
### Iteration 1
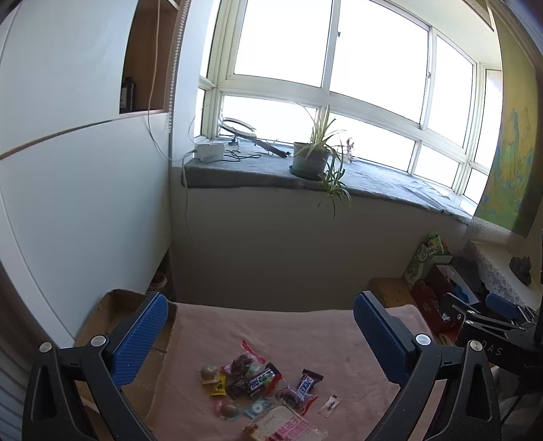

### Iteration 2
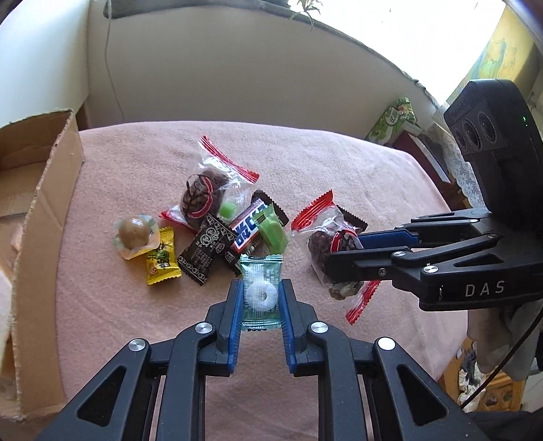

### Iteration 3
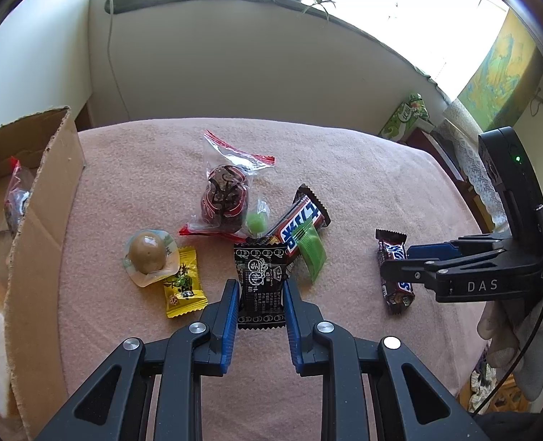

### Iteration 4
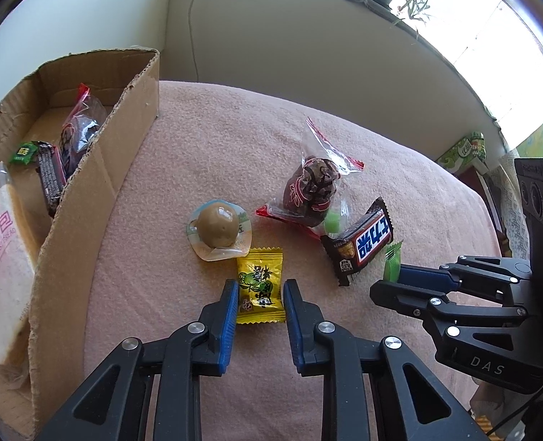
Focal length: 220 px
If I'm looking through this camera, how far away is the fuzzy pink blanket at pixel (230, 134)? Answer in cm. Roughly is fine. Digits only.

17

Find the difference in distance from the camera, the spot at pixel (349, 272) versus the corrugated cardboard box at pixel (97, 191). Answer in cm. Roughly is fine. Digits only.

5

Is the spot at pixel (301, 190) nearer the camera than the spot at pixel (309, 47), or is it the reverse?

spot at pixel (301, 190)

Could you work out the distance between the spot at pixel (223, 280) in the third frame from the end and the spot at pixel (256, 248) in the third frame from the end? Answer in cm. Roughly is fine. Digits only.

4

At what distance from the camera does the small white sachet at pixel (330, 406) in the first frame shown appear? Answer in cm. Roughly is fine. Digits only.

27

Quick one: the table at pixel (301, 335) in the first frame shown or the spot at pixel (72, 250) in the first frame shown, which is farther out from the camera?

table at pixel (301, 335) in the first frame shown

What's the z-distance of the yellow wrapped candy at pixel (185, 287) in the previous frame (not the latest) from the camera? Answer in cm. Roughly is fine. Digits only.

12

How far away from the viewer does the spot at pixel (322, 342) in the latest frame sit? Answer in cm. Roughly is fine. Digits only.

7

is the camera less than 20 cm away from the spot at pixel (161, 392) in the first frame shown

No.

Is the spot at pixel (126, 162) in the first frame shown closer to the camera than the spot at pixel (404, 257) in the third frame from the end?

No.

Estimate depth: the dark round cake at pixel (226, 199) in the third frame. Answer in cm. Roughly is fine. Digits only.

13

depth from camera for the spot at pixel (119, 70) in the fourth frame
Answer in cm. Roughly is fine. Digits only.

12

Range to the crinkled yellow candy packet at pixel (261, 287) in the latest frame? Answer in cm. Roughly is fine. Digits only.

12

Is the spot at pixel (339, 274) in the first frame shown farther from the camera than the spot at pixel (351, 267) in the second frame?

Yes.

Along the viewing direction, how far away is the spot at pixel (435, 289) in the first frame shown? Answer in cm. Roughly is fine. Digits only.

82

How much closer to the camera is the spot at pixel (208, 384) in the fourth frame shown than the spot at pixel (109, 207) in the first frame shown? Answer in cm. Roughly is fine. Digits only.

28

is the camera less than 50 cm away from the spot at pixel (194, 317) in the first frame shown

Yes.

